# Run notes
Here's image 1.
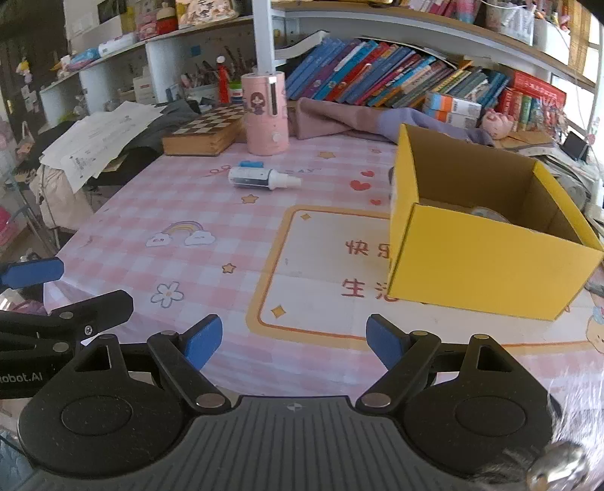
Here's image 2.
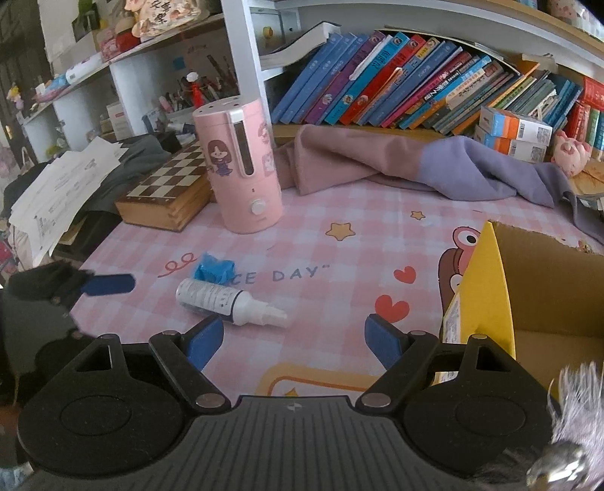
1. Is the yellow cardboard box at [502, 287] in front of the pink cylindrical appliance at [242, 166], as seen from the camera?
yes
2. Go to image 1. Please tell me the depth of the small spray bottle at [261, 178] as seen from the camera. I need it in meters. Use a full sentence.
The distance between the camera and the small spray bottle at [261, 178] comes out to 0.421 m.
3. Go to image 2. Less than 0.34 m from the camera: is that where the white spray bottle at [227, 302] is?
yes
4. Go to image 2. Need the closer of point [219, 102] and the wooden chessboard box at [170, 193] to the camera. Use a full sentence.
From the camera's viewpoint, the closer of point [219, 102] and the wooden chessboard box at [170, 193] is point [219, 102].
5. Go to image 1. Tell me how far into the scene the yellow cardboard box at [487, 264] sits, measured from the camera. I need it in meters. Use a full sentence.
The camera depth at the yellow cardboard box at [487, 264] is 0.215 m.
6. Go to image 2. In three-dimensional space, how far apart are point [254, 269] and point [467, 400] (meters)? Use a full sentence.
The real-world distance between point [254, 269] and point [467, 400] is approximately 0.282 m.
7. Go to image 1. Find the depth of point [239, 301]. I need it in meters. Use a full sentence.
The camera sees point [239, 301] at a depth of 0.288 m.
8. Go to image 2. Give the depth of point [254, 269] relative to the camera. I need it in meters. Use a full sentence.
Relative to the camera, point [254, 269] sits at a depth of 0.319 m.
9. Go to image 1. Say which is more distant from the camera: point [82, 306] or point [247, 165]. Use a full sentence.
Comparing point [82, 306] with point [247, 165], the object at greater depth is point [247, 165].
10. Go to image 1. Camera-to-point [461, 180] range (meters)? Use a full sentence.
Seen from the camera, point [461, 180] lies at a depth of 0.369 m.
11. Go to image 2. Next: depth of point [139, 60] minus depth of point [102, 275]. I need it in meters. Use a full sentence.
The depth of point [139, 60] exceeds that of point [102, 275] by 0.222 m.
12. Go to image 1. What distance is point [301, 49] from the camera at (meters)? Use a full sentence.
Seen from the camera, point [301, 49] lies at a depth of 0.578 m.
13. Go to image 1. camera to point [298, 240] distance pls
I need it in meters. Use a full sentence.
In camera coordinates, point [298, 240] has a depth of 0.353 m.
